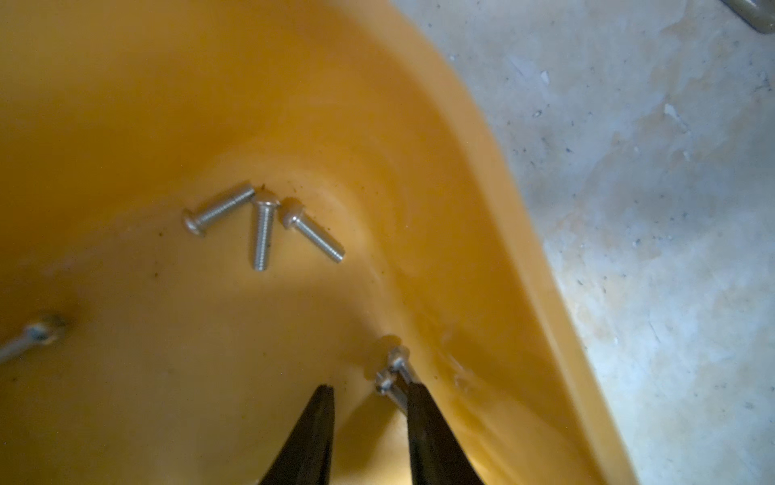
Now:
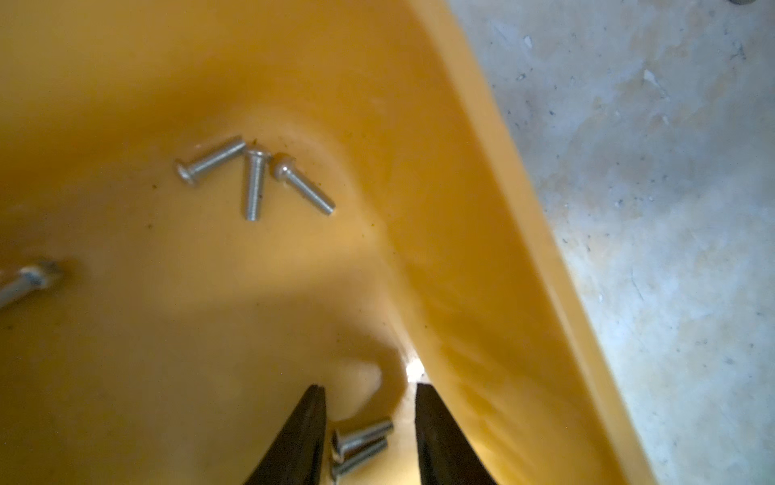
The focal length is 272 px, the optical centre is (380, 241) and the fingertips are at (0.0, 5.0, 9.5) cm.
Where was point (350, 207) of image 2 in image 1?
[360, 253]
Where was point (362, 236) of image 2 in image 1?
[372, 281]
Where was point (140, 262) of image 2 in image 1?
[145, 312]
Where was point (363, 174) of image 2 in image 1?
[373, 220]
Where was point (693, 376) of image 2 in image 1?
[711, 422]
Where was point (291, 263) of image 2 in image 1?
[298, 311]
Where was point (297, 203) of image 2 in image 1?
[305, 249]
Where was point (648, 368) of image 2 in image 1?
[664, 413]
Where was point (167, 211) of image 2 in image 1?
[173, 260]
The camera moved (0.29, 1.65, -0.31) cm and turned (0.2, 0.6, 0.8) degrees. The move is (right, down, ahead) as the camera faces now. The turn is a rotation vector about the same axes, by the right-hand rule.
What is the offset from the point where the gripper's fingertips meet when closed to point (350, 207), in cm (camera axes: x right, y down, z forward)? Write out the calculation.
In image 1: (360, 253)
Lens distortion: small
With the camera's turn undone = (360, 253) rotated by (-0.2, -0.6, -0.8) degrees = (357, 254)
Shift in y = 254 − 207 = 47 px
Pixels from centre = 254 − 241 = 13 px
Depth = (focal length × move down − pixels from centre × move ahead) ÷ shift = (272 × 1.65 − 13 × (-0.31)) ÷ 47 = (448.8 − (-4.03)) ÷ 47 = 452.83 ÷ 47 = 9.6 cm
Right of the camera = (x − centre x) × depth ÷ focal length = (350 − 380) × 9.6 ÷ 272 = -1.1 cm
Down from the camera = (y − centre y) × depth ÷ focal length = (207 − 241) × 9.6 ÷ 272 = -1.2 cm
Offset = (right, down, depth) − fingertips = (-1.1, -1.2, 9.6) − (0.0, 5.0, 9.5) = (-1.1, -6.2, 0.1) cm
Between the fingers? no
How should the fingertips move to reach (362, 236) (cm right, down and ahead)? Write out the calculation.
In image 1: (372, 281)
Lens distortion: small
With the camera's turn undone = (372, 281) rotated by (-0.2, -0.6, -0.8) degrees = (370, 282)
Shift in y = 282 − 236 = 46 px
Pixels from centre = 282 − 241 = 41 px
Depth = (focal length × move down − pixels from centre × move ahead) ÷ shift = (272 × 1.65 − 41 × (-0.31)) ÷ 46 = (448.8 − (-12.71)) ÷ 46 = 461.51 ÷ 46 = 10.0 cm
Right of the camera = (x − centre x) × depth ÷ focal length = (362 − 380) × 10.0 ÷ 272 = -0.7 cm
Down from the camera = (y − centre y) × depth ÷ focal length = (236 − 241) × 10.0 ÷ 272 = -0.2 cm
Offset = (right, down, depth) − fingertips = (-0.7, -0.2, 10.0) − (0.0, 5.0, 9.5) = (-0.7, -5.2, 0.5) cm
Between the fingers? no
